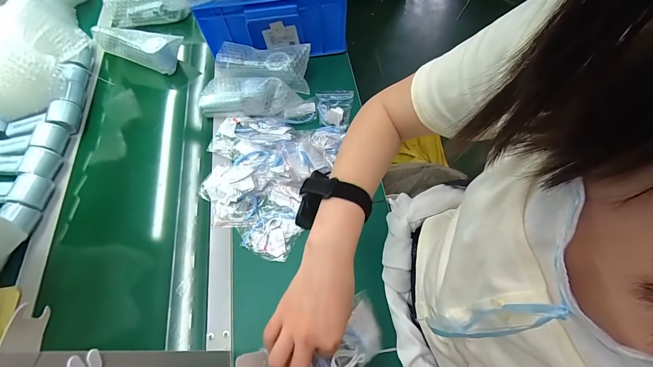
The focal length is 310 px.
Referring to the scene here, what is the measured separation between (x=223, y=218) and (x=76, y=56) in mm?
570

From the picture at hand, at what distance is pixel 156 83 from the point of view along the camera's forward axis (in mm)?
860

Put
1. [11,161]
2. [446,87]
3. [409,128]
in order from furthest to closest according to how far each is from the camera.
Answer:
[11,161] → [409,128] → [446,87]

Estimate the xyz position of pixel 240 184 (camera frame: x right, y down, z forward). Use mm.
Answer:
(-160, 3, 582)

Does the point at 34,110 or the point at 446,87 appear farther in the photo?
the point at 34,110

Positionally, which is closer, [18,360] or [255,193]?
[18,360]

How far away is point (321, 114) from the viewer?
68.0 centimetres

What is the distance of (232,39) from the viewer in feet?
2.355

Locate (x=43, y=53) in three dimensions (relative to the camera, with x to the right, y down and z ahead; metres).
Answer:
(-0.629, -0.290, 0.693)

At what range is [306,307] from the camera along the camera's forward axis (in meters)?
0.292

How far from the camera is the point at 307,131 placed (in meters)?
0.671

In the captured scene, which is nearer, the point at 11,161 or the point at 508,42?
the point at 508,42

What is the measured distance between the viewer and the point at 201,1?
62.5 centimetres

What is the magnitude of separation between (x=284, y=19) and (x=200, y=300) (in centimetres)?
59.7

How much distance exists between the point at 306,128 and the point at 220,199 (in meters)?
0.234

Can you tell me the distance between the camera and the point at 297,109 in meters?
0.690

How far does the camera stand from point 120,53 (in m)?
0.800

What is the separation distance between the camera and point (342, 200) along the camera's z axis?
0.324 m

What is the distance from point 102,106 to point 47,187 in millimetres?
284

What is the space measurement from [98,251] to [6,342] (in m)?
0.684

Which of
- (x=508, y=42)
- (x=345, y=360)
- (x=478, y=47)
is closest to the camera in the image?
(x=508, y=42)

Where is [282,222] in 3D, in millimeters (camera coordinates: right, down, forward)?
(-82, 73, 582)

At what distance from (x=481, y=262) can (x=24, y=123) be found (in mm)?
930
